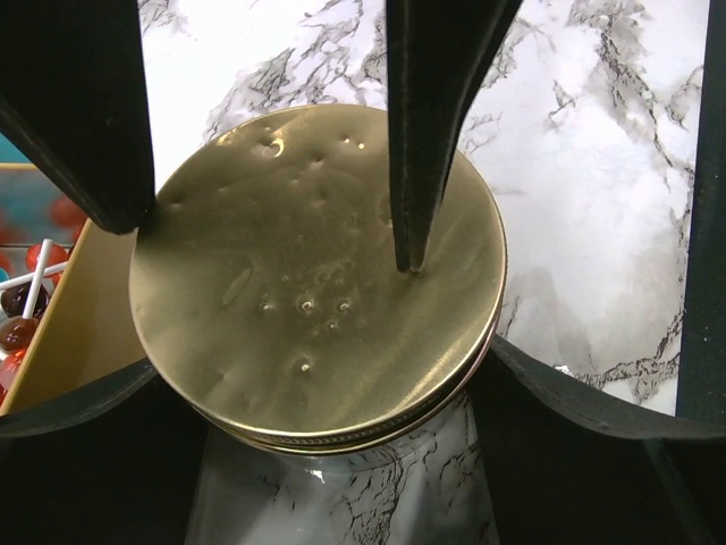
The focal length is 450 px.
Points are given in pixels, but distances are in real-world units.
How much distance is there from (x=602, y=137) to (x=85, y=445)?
0.218 m

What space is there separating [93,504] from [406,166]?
74mm

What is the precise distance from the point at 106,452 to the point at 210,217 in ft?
0.163

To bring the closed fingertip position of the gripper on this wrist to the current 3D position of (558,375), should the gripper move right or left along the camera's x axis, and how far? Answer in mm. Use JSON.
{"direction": "right", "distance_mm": 49}

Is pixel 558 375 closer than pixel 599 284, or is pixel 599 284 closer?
pixel 558 375

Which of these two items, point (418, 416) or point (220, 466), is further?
point (220, 466)

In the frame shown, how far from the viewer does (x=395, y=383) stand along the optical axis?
0.262 feet

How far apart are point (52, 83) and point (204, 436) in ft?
0.295

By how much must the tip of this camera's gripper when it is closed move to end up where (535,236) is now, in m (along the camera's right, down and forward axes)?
(0.073, -0.035, 0.025)

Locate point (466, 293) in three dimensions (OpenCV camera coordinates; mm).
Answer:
(19, 3, 86)

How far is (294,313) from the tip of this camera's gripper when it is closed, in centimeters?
6.4

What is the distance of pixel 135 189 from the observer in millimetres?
97

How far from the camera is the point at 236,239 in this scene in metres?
0.094

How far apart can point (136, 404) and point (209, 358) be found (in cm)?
1.7

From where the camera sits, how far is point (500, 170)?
7.58 inches

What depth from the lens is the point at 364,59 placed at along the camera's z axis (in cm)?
23.9

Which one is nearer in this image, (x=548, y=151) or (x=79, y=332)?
(x=79, y=332)

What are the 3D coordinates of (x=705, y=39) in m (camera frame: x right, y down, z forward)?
(0.177, -0.125, 0.231)

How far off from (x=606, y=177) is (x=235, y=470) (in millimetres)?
182

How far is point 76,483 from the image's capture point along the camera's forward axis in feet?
0.223

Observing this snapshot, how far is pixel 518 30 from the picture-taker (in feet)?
0.802

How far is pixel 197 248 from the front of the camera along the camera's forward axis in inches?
3.71

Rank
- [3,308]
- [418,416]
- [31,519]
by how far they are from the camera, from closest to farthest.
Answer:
[31,519] → [418,416] → [3,308]

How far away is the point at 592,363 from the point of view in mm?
147

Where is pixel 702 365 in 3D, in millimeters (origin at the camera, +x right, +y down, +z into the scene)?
(112, 29, 147)

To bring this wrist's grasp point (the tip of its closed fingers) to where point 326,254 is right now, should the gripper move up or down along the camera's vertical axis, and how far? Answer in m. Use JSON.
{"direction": "up", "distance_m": 0.023}

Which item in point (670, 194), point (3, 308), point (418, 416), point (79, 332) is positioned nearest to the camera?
point (418, 416)
